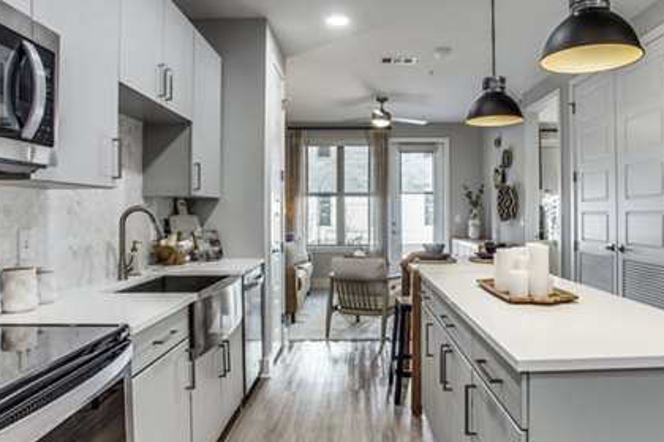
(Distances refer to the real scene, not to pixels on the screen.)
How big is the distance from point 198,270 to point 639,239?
305cm

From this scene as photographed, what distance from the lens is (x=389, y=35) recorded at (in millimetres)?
4027

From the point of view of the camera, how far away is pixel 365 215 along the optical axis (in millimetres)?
7906

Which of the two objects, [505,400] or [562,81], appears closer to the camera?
[505,400]

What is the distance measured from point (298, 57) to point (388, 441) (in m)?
3.44

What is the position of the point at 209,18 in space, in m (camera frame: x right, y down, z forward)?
(-0.91, -1.53, 3.75)

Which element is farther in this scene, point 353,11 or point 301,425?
point 353,11

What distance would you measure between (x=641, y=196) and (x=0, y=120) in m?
3.72

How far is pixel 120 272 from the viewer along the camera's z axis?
2.62 metres

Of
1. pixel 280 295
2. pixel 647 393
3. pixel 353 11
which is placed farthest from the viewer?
pixel 280 295

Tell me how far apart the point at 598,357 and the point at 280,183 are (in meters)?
3.53

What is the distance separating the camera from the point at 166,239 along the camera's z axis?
10.8ft

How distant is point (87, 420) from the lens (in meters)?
1.33

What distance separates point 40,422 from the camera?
1.11 metres

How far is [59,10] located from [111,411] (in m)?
1.31

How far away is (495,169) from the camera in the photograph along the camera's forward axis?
6979 millimetres

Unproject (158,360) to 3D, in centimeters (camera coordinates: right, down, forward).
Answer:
(-62, 50, 182)

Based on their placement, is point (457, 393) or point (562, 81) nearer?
point (457, 393)

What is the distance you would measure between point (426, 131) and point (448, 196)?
1.10m

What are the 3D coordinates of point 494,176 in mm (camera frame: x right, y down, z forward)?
(2377, -661, 7066)

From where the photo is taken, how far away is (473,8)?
3.45 m

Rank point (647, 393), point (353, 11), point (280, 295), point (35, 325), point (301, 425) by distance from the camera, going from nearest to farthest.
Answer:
point (647, 393) → point (35, 325) → point (301, 425) → point (353, 11) → point (280, 295)

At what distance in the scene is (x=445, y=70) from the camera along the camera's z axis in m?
5.00
